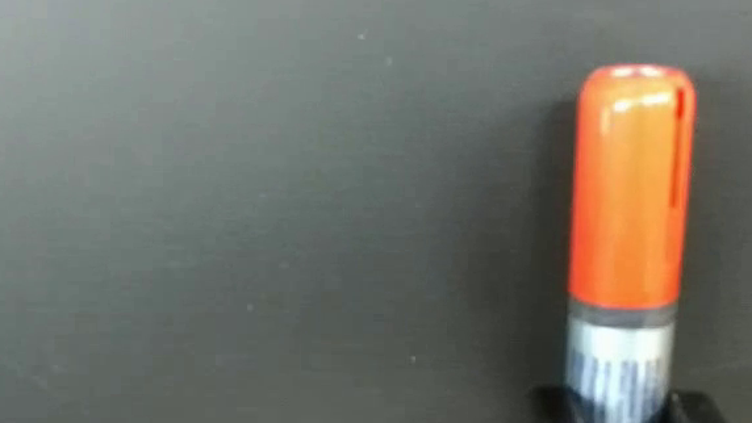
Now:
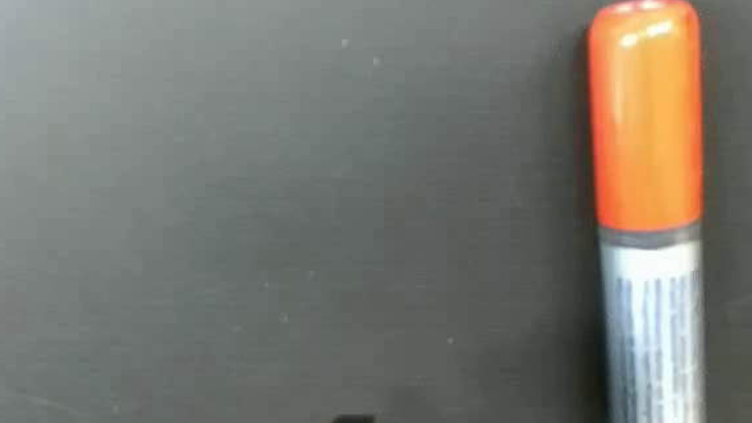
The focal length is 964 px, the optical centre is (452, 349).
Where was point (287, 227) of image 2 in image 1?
[267, 214]
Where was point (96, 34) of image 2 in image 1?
out of view
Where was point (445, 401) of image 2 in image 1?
[396, 419]
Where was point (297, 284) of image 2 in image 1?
[268, 274]
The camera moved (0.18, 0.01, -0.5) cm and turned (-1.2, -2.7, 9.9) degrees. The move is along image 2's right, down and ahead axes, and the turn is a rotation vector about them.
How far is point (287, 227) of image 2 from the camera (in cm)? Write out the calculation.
Same point in image 1: (267, 214)
Lens distortion: small
Corrected for the turn = (267, 214) rotated by (1.2, 2.7, -9.9) degrees = (291, 224)
Disparity in x = 291 - 287 = 4 px, too small to triangulate
Estimated depth ≈ 18.0 cm
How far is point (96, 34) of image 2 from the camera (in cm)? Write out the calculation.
Same point in image 1: out of view, so can't triangulate
Estimated depth ≈ 16.5 cm
